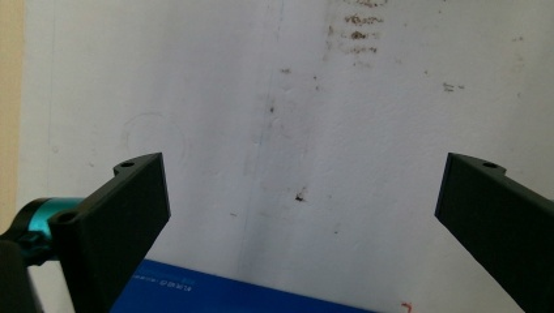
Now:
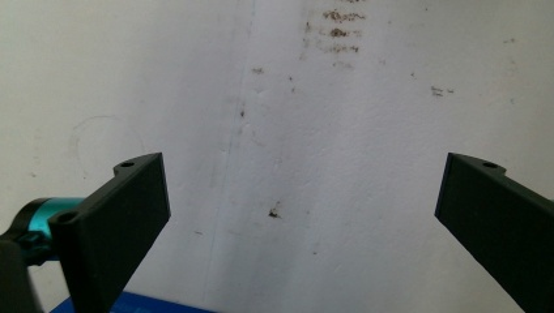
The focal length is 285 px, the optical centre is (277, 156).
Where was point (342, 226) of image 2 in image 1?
[361, 208]
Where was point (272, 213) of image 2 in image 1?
[298, 197]
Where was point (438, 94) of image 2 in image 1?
[449, 90]
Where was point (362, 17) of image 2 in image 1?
[380, 21]
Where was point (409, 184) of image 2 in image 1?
[422, 171]
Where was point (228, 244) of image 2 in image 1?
[259, 224]
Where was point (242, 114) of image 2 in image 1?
[271, 110]
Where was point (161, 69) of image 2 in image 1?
[200, 71]
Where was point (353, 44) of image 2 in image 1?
[371, 46]
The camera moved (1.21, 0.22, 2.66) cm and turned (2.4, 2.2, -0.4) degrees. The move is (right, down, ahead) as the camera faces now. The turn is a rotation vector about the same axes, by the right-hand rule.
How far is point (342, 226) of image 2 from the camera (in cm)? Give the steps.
Same point in image 1: (361, 208)
Lens distortion: small
Corrected for the turn = (361, 208) rotated by (-2.4, -2.2, 0.4) degrees = (349, 220)
Shift in x = 349 - 342 = 7 px, too small to triangulate
Depth by eye ≈ 20.9 cm
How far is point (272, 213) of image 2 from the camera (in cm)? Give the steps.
Same point in image 1: (298, 197)
Lens distortion: small
Corrected for the turn = (298, 197) rotated by (-2.4, -2.2, 0.4) degrees = (287, 209)
Shift in x = 287 - 272 = 15 px
Pixels from centre = 287 - 277 = 10 px
Depth = (focal length * move right - pixels from centre * move ahead) / shift = (285 * 1.21 - 10 * 2.66) / 15 = (344.85 - 26.6) / 15 = 318.25 / 15 = 21.2 cm
